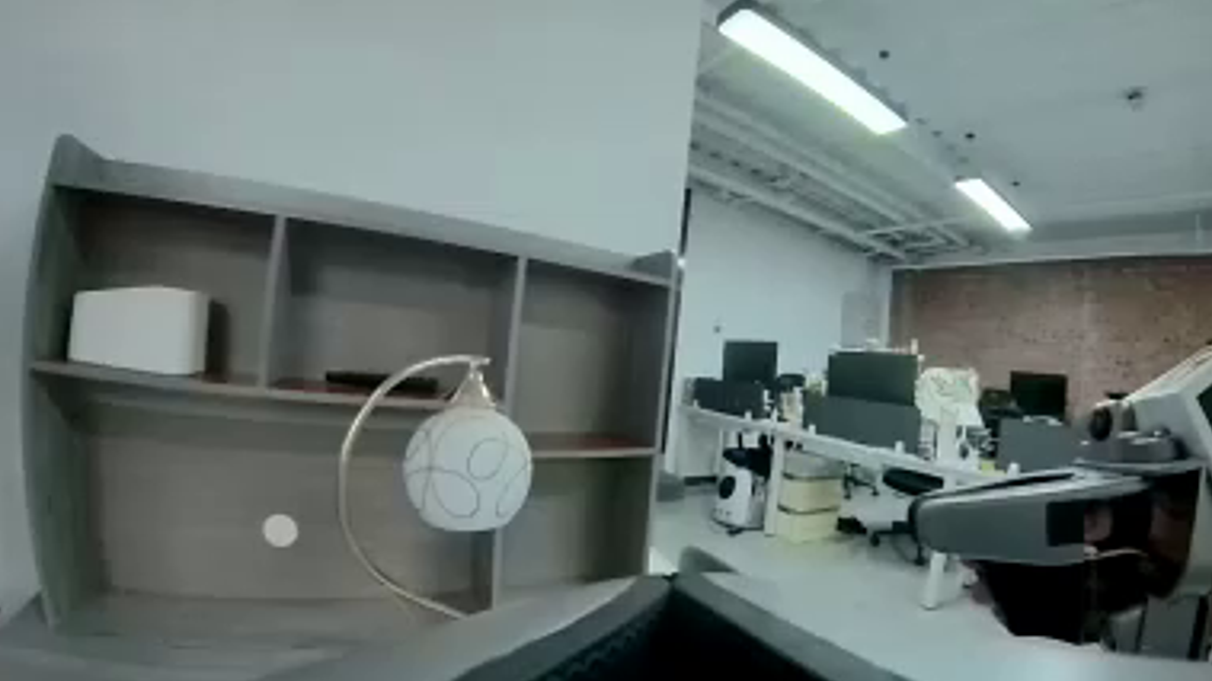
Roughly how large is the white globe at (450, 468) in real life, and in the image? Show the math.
Real size ≈ 12.6 cm
Endpoints: (404, 468), (529, 468)
Apparent size = 529 - 404 = 125 px
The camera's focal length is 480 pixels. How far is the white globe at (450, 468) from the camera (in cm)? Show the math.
Depth = focal length × real size / apparent size = 480 × 12.6 / 125 = 48.4 cm
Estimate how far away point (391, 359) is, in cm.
68.5
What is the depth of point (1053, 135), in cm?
269.8
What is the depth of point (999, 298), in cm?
456.6
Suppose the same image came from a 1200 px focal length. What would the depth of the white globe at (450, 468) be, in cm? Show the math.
Depth = focal length × real size / apparent size = 1200 × 12.6 / 125 = 121.0 cm
